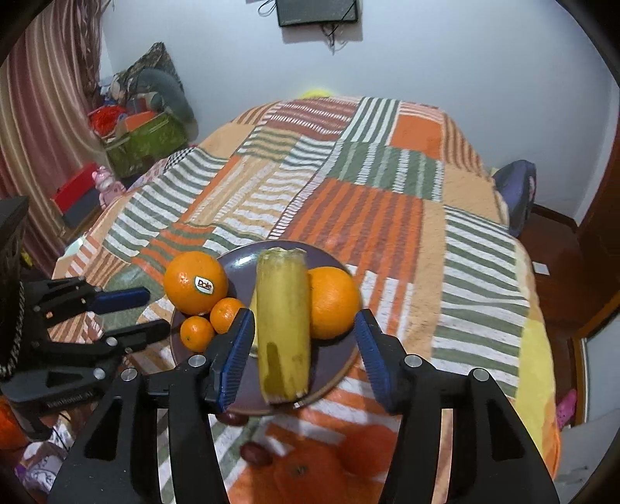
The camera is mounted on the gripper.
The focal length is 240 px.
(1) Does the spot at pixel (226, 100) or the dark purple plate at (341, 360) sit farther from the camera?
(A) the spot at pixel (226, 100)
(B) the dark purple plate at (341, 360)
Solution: (A)
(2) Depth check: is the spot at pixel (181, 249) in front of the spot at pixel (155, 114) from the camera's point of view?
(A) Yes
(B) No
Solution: (A)
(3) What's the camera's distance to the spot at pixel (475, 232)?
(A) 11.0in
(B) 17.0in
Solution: (A)
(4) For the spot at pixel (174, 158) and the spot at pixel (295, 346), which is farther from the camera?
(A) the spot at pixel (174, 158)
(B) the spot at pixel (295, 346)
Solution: (A)
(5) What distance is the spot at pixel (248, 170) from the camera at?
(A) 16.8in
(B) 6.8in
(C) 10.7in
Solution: (A)
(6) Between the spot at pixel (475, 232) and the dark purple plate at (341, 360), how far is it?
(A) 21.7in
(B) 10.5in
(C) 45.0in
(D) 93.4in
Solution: (B)
